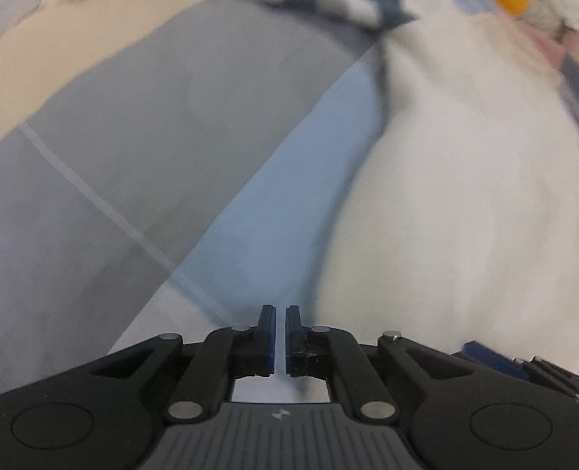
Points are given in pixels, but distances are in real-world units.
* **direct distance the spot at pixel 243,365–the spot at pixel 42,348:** 16.9 centimeters.
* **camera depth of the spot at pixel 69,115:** 21.4 centimeters.
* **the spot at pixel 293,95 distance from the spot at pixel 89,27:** 23.5 centimeters.
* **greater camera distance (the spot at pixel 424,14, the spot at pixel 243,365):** The spot at pixel 424,14.
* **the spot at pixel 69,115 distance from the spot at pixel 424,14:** 49.5 centimeters.
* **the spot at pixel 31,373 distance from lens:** 15.5 centimeters.
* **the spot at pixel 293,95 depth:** 28.1 centimeters.
